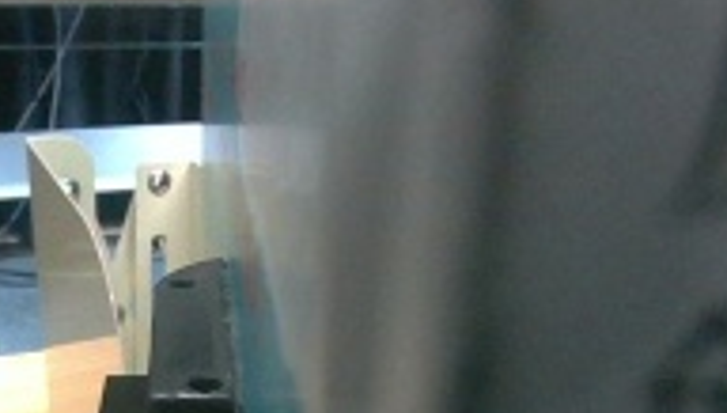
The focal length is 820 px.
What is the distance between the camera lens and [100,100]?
1.94 m

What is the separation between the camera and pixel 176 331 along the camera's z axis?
0.10 m

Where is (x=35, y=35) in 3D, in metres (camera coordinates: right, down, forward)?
(-0.745, -0.397, 1.825)

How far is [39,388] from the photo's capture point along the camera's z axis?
426 mm

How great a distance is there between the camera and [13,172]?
179.0cm

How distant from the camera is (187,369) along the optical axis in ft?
0.31

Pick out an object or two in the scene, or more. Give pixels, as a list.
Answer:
- book [600, 305]

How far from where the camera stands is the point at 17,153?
1788 millimetres

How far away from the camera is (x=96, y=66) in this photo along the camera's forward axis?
191.1 cm

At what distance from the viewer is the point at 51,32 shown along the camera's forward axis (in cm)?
184.1
